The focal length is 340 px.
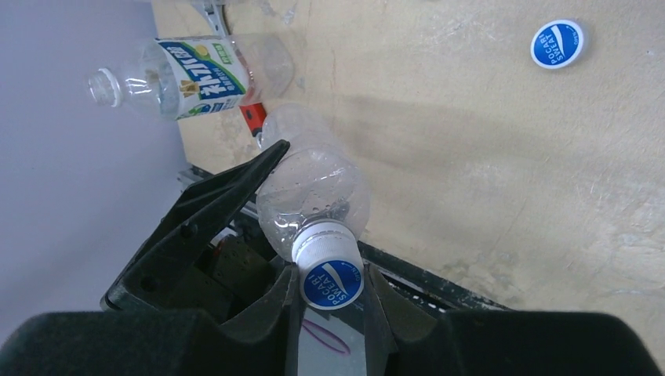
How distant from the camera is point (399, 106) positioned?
12.56 inches

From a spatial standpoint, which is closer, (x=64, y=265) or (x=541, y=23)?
(x=541, y=23)

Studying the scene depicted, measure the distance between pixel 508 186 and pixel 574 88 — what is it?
0.086 meters

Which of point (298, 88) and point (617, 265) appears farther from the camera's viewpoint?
point (298, 88)

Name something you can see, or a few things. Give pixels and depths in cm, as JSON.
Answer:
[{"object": "labelled bottle", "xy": [188, 78], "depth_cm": 29.9}, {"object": "blue-topped white cap", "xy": [332, 282], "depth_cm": 13.9}, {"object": "loose blue cap", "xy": [557, 44], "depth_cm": 21.2}]

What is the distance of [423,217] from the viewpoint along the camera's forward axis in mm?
346

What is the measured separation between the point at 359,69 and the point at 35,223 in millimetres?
573

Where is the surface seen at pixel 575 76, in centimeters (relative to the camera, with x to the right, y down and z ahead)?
(15.7, -7.7, 22.4)

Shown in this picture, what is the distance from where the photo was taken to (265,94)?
1.252 ft

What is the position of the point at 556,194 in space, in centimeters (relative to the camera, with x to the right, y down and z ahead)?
(16.6, 0.2, 25.7)

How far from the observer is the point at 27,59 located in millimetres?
477

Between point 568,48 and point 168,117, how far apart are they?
0.320m

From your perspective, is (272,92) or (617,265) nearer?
(617,265)

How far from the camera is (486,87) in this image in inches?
10.34

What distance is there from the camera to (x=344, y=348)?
522 mm

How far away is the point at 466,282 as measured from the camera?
34.1cm

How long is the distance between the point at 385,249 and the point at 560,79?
0.242m

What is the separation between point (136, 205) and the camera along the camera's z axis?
0.653 m
